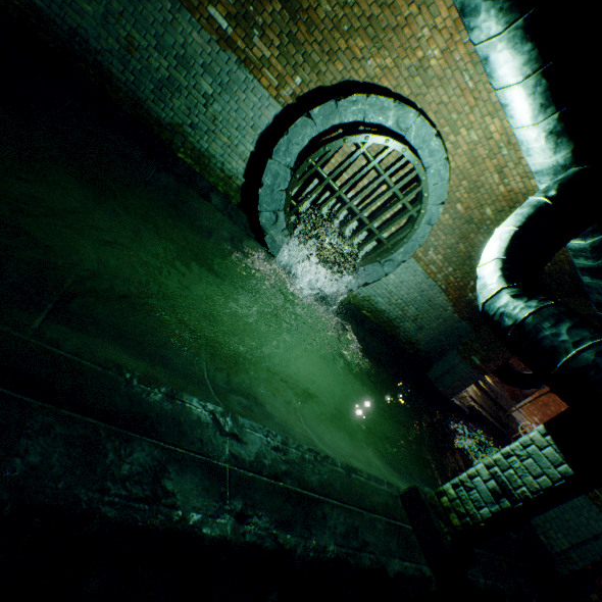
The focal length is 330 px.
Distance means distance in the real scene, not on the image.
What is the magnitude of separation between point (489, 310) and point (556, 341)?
0.70m

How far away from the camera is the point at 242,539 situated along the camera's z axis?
5.59 ft

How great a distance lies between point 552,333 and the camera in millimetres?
2762

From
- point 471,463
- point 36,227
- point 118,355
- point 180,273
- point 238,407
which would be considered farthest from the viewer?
point 471,463

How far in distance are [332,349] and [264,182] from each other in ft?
10.6

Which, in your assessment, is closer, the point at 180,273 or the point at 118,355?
the point at 118,355

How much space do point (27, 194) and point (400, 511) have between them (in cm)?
469

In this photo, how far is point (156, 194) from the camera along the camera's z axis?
15.9ft

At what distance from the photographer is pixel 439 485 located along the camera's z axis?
5.22 metres

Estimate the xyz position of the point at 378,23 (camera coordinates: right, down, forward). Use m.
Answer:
(1.03, -3.71, 4.49)

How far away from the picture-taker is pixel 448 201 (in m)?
6.41

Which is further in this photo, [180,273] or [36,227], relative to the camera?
[180,273]

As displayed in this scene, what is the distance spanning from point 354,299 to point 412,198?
96.2 inches

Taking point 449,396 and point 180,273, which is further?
point 449,396

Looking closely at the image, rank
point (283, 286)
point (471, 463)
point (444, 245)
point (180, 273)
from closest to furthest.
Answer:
point (180, 273) → point (283, 286) → point (444, 245) → point (471, 463)

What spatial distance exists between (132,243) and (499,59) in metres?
4.22

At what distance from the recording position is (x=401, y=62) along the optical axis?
15.7 ft

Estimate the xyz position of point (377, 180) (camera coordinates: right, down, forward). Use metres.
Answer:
(1.27, -2.02, 5.55)

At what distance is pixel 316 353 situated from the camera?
19.0 ft

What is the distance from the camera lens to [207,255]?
4.88 m

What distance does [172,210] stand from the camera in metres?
4.93

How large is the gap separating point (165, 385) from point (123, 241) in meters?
2.40

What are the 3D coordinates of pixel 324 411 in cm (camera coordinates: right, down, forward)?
(30, 142, 417)
